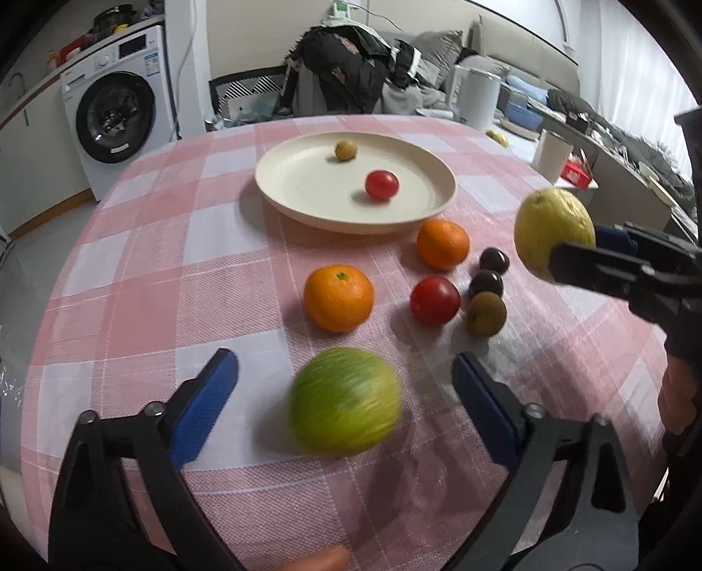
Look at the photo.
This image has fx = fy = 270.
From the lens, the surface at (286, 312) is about 16.8 cm away.
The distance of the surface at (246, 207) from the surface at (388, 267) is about 14.3 cm.
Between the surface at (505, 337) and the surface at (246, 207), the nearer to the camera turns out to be the surface at (505, 337).
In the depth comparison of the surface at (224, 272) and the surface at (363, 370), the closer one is the surface at (363, 370).
